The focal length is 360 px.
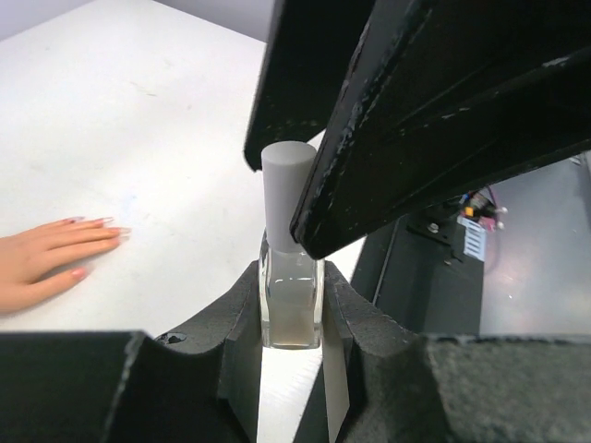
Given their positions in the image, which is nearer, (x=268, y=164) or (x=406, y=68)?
(x=406, y=68)

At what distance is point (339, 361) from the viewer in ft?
0.265

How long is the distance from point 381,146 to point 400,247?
1.436 ft

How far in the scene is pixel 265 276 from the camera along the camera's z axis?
0.387 ft

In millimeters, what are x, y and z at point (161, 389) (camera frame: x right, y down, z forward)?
(-16, 19, 42)

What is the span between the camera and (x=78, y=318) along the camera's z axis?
36.9cm

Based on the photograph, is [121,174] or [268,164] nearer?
[268,164]

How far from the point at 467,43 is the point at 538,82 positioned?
0.069 ft

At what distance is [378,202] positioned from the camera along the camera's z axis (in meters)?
0.090

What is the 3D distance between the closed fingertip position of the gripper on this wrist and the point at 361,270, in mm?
333

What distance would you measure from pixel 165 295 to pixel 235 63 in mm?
497

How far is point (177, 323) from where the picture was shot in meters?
0.386

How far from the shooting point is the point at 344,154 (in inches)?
3.08

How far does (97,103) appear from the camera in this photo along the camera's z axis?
56.7cm

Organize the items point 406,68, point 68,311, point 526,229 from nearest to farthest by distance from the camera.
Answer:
1. point 406,68
2. point 68,311
3. point 526,229

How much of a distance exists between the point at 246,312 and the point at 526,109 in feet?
0.278

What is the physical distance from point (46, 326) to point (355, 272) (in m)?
0.346

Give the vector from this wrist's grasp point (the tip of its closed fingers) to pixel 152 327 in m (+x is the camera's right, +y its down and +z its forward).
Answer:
(-0.150, 0.088, 0.229)

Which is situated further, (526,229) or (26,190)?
(526,229)

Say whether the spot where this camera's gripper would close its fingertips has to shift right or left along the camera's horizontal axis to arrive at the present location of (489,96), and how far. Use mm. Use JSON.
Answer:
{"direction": "right", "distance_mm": 44}

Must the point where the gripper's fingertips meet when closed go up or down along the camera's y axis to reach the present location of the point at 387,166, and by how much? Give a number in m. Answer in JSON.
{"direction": "up", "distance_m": 0.031}

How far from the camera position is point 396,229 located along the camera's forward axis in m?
0.519

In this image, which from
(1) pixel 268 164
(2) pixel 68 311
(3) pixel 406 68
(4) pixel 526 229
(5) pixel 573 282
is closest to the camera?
(3) pixel 406 68

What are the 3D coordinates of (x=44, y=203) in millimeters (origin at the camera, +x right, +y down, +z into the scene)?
(-313, -29, 444)

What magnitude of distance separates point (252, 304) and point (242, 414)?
29mm

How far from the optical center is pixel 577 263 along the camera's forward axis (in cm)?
54.3

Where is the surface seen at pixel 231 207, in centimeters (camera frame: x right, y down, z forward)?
(-8.9, -2.7, 49.1)
